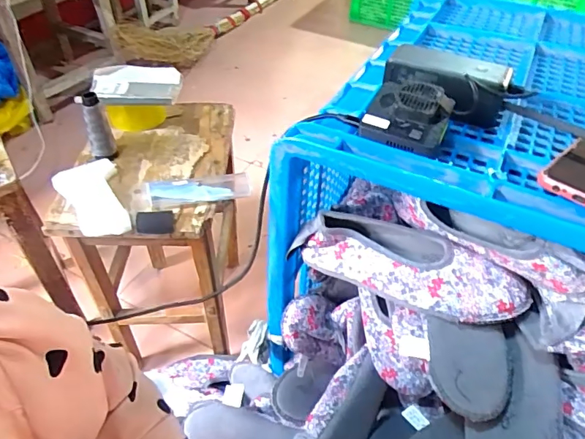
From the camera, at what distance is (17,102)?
1550 mm

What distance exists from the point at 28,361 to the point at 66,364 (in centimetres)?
3.3

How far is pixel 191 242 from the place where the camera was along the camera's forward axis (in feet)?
2.264

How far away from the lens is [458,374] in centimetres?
47.2

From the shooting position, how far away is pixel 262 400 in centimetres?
78.0

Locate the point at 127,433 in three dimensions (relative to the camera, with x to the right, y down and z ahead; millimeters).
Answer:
(-128, 166, 363)

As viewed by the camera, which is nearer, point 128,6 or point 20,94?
point 20,94

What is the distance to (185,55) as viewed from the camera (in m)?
1.903

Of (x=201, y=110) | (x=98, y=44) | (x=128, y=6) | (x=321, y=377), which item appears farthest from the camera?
(x=128, y=6)

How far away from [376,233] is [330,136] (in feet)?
0.531

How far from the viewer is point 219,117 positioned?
2.797 feet

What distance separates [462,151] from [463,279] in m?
0.140

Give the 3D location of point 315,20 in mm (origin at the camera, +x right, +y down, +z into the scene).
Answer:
(113, -972, 2288)

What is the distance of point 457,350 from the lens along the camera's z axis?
486mm

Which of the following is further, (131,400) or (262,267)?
(262,267)

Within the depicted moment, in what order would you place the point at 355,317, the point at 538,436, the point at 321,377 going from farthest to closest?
1. the point at 321,377
2. the point at 355,317
3. the point at 538,436

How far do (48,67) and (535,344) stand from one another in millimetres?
2190

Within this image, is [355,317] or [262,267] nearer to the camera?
[355,317]

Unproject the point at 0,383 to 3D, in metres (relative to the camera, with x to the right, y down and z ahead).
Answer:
(-0.142, 0.080, 0.227)

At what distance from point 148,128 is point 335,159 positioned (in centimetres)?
51.5

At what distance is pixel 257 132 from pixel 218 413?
1.051 meters

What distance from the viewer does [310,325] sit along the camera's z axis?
652 mm

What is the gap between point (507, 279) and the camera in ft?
1.606
